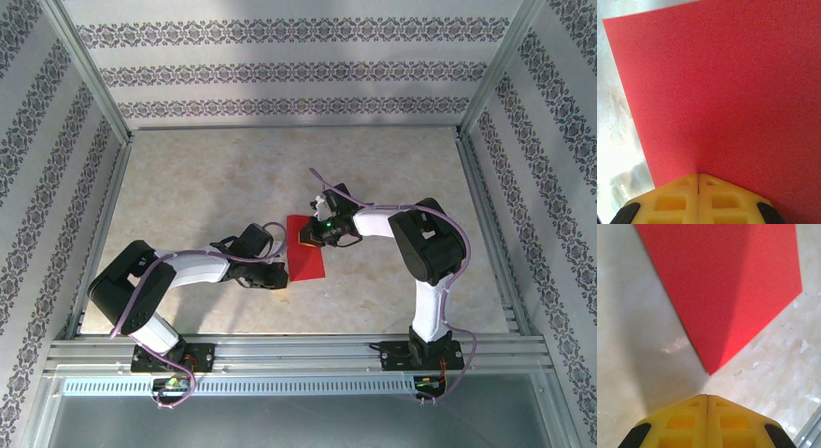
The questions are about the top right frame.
**Between the point at (613, 81) and the point at (647, 120), which is further from where the shot was taken?**
point at (613, 81)

**Between the point at (755, 104) and the point at (640, 80), which is further from where the shot was taken?**
point at (640, 80)

**Between the point at (682, 93) and the paper near (743, 93), which is further from where the shot was taken?**
point at (682, 93)

